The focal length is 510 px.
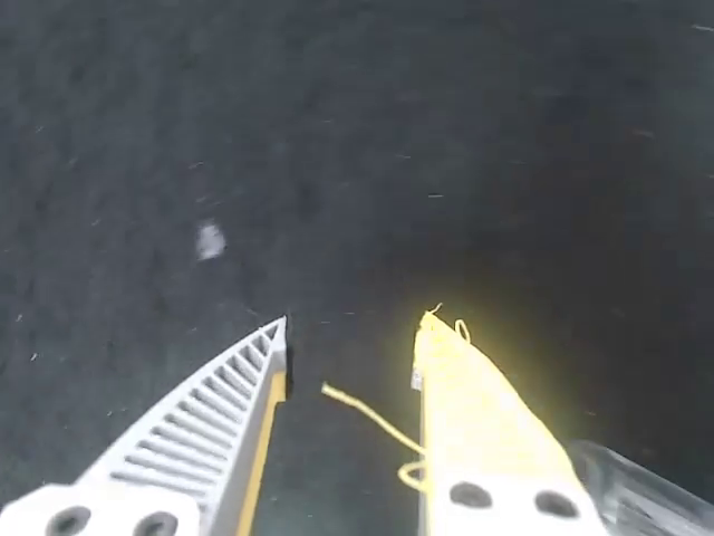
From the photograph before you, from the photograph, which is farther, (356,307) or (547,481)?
(356,307)

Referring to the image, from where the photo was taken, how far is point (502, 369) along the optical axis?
0.600 feet

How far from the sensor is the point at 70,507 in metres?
0.070

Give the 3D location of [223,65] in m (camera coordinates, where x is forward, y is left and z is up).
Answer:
(0.183, 0.043, 0.070)

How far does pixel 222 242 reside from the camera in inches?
7.13

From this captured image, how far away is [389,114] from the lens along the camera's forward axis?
18.3cm

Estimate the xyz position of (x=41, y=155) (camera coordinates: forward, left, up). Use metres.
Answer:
(0.181, 0.108, 0.037)

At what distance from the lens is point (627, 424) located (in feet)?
0.600

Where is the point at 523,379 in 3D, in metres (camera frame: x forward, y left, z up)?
(0.183, -0.064, -0.042)

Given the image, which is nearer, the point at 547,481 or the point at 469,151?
the point at 547,481

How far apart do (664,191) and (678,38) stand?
0.185ft

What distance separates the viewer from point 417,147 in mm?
184

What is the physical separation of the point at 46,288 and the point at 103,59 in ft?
0.276

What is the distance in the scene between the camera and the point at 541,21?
0.603ft

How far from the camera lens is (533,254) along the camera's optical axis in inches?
7.23

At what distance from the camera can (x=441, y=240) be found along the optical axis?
18.3cm

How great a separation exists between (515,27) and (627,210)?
0.077 m

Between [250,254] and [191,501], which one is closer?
[191,501]

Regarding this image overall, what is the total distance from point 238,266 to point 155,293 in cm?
3.0

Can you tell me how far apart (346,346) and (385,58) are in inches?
4.12

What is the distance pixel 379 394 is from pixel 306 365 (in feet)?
0.093
